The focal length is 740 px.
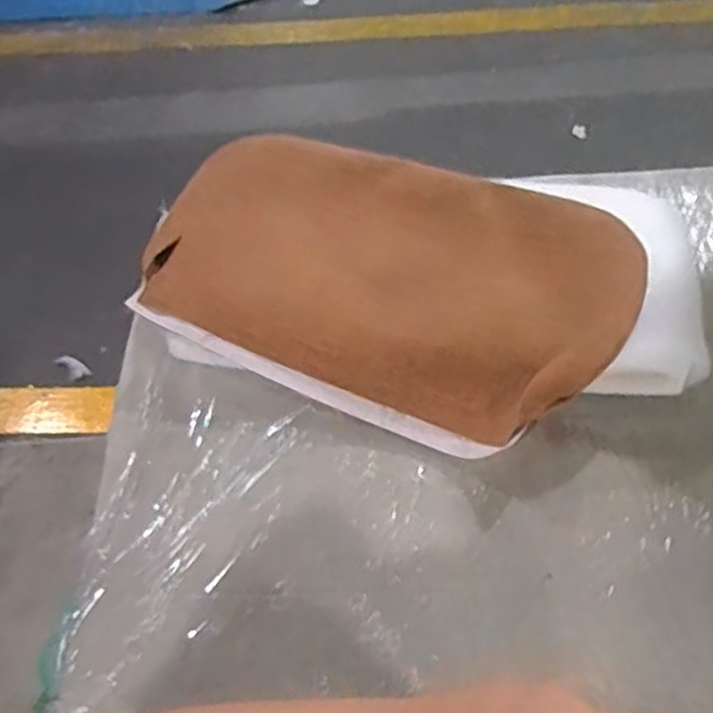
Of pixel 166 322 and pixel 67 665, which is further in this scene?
pixel 166 322

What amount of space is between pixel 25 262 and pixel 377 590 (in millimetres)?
1608

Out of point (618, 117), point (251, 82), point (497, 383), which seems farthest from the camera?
point (251, 82)

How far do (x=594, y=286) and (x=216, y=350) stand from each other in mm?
330

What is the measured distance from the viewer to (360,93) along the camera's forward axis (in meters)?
2.094

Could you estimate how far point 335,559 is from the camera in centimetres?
59.6

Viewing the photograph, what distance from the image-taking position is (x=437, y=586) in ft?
1.896

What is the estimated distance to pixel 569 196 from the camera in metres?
0.673

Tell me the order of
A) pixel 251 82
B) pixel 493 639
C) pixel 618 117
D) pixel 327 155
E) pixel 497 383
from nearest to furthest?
pixel 493 639 < pixel 497 383 < pixel 327 155 < pixel 618 117 < pixel 251 82

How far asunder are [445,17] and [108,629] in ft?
6.854

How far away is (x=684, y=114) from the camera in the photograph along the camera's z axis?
5.944 ft

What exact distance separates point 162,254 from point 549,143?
146.3 centimetres

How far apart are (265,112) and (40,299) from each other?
0.792 m

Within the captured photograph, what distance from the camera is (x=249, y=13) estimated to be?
230.4 cm

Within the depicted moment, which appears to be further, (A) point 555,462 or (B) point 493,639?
(A) point 555,462

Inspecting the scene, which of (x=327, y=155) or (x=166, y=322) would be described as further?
(x=327, y=155)

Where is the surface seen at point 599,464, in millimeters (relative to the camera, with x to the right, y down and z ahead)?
(206, 92, 626)

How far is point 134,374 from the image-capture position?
703mm

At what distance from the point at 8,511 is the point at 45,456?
0.132 metres

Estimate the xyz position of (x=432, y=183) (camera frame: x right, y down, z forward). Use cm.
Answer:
(7.1, -16.4, 69.7)

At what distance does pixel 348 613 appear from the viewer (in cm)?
57.3

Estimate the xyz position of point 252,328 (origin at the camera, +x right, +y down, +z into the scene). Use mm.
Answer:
(-91, -25, 648)

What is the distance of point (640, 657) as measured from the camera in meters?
0.539
